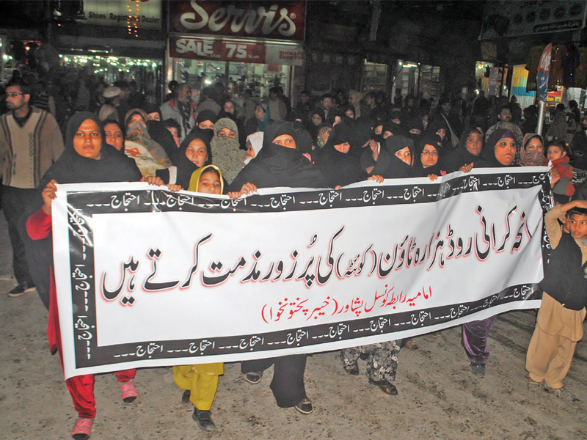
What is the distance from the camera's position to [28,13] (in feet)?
39.8

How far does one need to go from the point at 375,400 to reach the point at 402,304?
0.67m

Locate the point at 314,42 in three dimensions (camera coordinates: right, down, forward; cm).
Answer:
(63, -538, 1527)

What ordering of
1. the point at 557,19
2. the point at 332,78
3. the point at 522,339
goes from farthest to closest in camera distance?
the point at 332,78 → the point at 557,19 → the point at 522,339

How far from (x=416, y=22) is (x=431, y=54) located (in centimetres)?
144

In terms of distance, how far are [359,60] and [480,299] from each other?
555 inches

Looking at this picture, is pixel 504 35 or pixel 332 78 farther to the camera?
pixel 332 78

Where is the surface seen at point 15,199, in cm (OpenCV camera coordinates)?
(-252, -18, 458)

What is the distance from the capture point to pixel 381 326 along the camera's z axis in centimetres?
320

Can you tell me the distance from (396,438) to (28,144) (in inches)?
152

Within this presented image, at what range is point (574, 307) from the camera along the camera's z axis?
341 centimetres

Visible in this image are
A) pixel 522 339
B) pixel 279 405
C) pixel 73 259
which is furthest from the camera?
pixel 522 339

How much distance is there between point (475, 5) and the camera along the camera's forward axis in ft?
61.8

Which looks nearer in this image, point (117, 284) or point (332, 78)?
point (117, 284)

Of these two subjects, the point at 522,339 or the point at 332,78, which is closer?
the point at 522,339

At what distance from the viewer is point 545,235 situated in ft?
12.3

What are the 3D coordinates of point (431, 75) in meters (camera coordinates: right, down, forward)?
(5.15, -5.40, 18.83)

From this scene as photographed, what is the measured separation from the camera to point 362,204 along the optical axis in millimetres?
3105

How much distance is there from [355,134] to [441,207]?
9.74ft

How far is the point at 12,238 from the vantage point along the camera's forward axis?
15.4ft

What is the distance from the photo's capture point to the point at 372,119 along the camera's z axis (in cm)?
894

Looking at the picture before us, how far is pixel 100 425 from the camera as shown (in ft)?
9.80

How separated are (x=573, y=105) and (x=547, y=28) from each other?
222 inches
